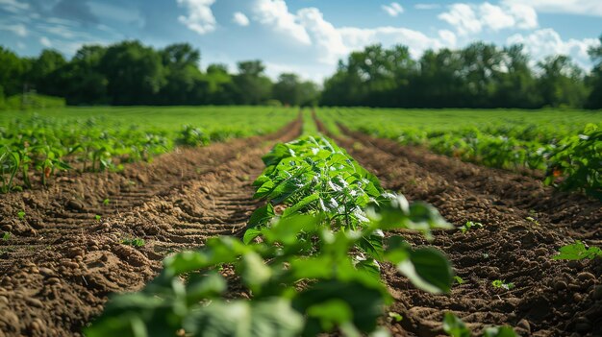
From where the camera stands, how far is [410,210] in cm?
122

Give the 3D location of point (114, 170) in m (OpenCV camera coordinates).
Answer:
(-3.19, 0.03, 6.83)

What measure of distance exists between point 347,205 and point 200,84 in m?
77.0

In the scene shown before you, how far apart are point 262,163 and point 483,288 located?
7.39 m

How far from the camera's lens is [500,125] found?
56.6 ft

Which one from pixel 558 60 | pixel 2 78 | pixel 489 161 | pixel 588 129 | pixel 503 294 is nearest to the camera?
pixel 503 294

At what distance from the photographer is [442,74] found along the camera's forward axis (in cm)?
6956

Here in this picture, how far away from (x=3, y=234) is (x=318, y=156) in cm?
338

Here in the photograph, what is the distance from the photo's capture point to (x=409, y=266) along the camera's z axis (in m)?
1.34

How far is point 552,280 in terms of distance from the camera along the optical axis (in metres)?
2.65

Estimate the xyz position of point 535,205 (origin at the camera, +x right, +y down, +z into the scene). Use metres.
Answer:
(3.04, 0.49, 5.16)

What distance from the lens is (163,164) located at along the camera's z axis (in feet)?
27.6

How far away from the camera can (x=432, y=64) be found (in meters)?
74.1

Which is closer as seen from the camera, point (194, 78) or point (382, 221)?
point (382, 221)

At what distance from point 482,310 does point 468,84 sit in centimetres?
7246

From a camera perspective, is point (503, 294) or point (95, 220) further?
point (95, 220)

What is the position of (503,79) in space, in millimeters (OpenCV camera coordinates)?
(34159, -15091, 67188)

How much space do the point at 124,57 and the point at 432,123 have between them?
63.3m

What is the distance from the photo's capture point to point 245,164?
30.2 feet

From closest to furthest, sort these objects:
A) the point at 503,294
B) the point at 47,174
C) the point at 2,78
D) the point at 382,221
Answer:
the point at 382,221, the point at 503,294, the point at 47,174, the point at 2,78

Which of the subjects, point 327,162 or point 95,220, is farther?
point 95,220

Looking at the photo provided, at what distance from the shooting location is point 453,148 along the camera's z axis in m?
10.4

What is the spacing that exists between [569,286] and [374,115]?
36915mm
